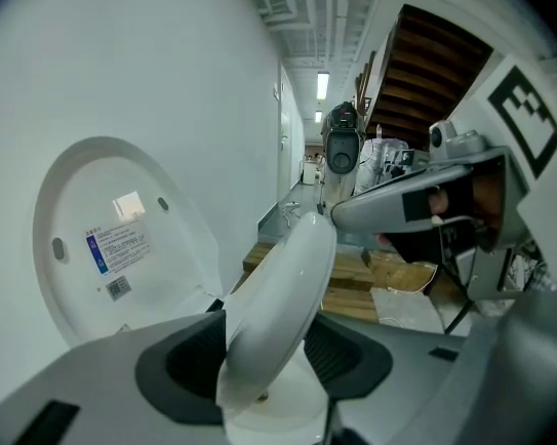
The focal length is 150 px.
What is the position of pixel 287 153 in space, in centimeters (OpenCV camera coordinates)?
(17.6, -121.6, 262.3)

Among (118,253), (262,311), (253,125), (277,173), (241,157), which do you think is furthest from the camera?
(277,173)

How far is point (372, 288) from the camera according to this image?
46.74 inches

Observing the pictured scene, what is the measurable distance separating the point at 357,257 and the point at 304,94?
3.652 metres

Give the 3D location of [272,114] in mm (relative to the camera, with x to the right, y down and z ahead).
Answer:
(-45, -1224, 1570)

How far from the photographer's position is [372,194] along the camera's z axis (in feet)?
0.352

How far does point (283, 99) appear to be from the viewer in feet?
6.356

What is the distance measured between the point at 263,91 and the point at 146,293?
1.699m

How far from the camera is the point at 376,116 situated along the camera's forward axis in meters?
2.035

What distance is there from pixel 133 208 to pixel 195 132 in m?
0.426

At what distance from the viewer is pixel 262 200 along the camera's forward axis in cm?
153.2

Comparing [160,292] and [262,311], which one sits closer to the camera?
[262,311]

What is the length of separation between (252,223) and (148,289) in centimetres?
107.4

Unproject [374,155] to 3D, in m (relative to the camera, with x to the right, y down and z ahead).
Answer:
(1.254, -0.876, 1.800)

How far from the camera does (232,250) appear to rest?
98.3 cm

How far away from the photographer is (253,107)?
1070 millimetres

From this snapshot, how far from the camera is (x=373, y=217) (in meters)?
0.108

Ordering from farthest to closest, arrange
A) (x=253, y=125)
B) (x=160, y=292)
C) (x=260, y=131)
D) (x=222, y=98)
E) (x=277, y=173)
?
(x=277, y=173) → (x=260, y=131) → (x=253, y=125) → (x=222, y=98) → (x=160, y=292)

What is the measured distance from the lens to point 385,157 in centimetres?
163.3

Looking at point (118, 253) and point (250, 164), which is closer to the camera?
point (118, 253)

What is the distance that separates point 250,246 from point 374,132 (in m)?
2.752

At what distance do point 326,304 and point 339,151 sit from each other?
134.5 centimetres

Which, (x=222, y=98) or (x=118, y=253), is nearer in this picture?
(x=118, y=253)
